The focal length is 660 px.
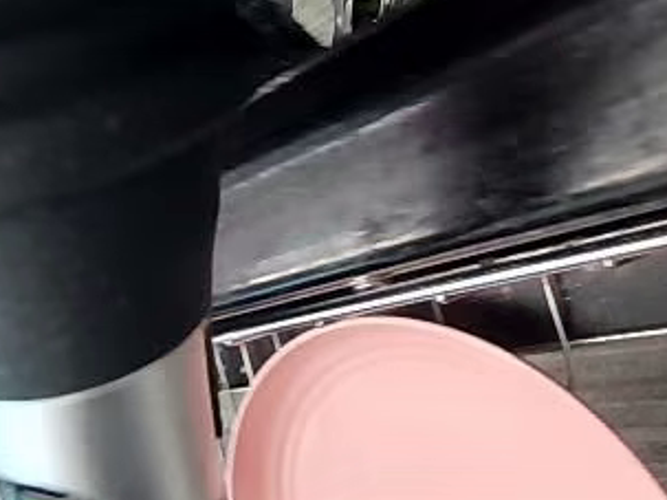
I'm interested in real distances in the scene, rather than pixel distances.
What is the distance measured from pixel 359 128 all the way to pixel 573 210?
0.114ft

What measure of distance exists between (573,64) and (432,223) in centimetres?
3.7

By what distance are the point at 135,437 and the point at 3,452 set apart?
26mm

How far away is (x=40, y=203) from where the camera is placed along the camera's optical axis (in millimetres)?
82

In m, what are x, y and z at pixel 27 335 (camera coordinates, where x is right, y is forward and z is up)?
(-0.044, 0.092, -0.013)

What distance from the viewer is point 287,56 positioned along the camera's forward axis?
10.4 centimetres

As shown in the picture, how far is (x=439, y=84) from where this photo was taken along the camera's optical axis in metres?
0.10

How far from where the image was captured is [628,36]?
0.288 ft

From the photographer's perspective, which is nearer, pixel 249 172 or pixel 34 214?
pixel 34 214

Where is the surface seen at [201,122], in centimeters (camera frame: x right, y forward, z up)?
(-1.8, 9.2, 1.8)

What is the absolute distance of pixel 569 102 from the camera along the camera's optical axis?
0.10m

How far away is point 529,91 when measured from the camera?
3.87 inches

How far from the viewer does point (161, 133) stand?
8.7 centimetres

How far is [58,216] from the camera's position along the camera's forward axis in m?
0.08

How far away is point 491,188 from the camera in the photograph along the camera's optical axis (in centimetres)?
11.2

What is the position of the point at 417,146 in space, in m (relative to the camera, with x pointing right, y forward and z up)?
(0.013, 0.110, 0.017)

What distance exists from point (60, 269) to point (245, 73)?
0.04 m

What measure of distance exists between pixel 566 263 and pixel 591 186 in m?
0.14

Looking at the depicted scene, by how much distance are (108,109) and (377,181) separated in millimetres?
52
